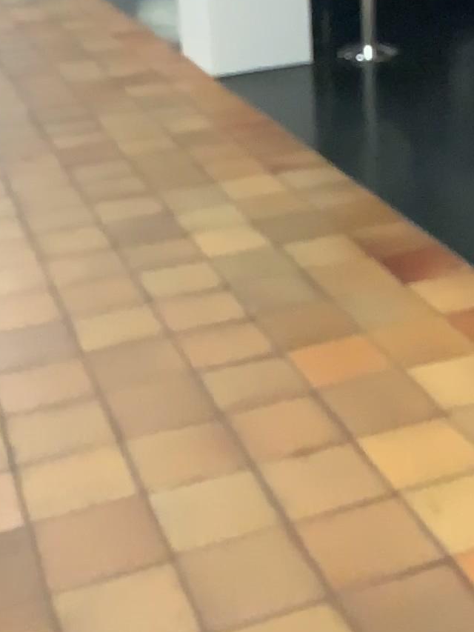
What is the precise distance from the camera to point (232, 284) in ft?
12.0

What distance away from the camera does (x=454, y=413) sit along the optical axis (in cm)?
287

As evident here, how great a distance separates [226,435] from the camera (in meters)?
2.87

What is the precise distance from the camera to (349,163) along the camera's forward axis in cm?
468

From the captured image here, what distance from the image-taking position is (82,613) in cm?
233

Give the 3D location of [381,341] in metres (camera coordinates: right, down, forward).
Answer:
(0.41, 0.07, 3.25)

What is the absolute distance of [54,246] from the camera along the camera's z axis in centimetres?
405

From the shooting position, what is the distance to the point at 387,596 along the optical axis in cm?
228

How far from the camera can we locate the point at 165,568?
7.96 feet

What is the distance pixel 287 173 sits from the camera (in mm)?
4568
